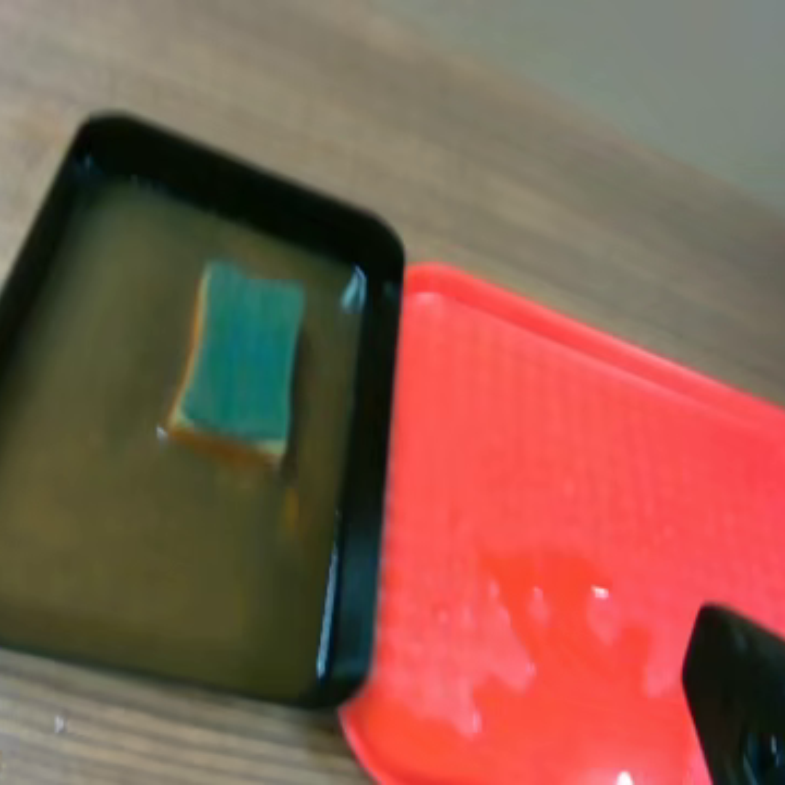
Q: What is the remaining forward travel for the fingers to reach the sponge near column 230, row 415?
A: 217 millimeters
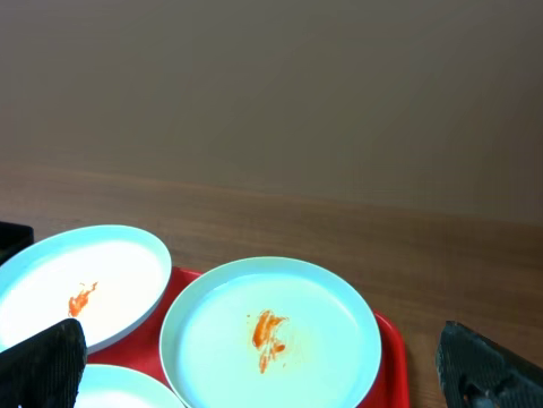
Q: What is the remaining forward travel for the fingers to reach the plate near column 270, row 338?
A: 173 millimeters
